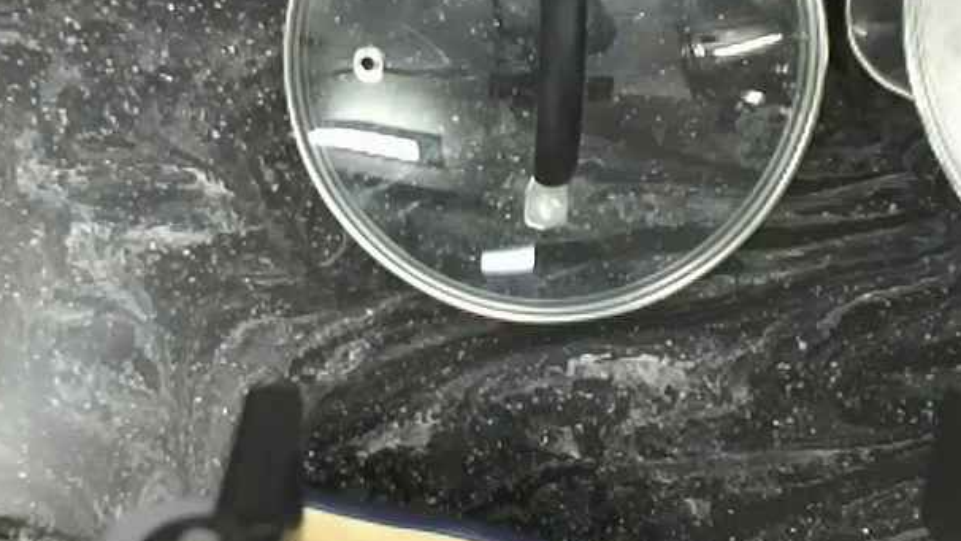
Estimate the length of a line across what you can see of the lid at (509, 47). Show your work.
Real span ≈ 17.0 cm
Edges: (286, 47), (825, 47)
Apparent span = 825 − 286 = 539 px
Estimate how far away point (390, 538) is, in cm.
36.7
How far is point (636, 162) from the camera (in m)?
0.380
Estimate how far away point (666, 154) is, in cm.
37.9
